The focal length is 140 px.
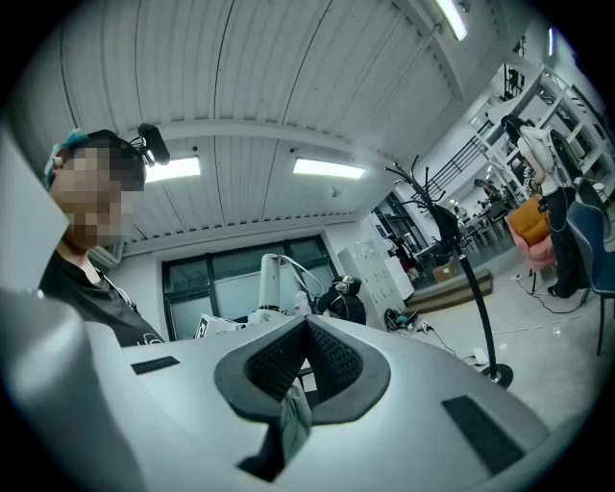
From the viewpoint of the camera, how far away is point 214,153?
141.0 cm

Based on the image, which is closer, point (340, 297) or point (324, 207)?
point (340, 297)

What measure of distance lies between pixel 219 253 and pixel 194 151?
2188 millimetres

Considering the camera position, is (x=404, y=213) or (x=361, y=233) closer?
(x=361, y=233)

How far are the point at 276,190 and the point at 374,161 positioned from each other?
6.146 feet

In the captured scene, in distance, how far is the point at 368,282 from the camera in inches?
111.52

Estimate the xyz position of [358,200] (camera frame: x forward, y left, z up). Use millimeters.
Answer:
(3764, -1449, 1227)

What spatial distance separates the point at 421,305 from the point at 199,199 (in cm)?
461.4

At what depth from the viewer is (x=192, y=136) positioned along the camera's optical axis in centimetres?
101.4

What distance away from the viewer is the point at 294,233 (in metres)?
3.540

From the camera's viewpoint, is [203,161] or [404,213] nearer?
[203,161]

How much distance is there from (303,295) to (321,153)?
2.345 metres

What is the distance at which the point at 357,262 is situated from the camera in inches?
117.89

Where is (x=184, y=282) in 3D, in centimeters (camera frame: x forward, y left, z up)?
(234.1, 240.2, -75.5)

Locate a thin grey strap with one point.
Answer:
(293, 420)

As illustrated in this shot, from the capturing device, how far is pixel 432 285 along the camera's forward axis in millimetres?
2790

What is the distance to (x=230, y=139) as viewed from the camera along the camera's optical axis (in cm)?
135.4

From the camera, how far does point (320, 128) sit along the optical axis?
5.311ft
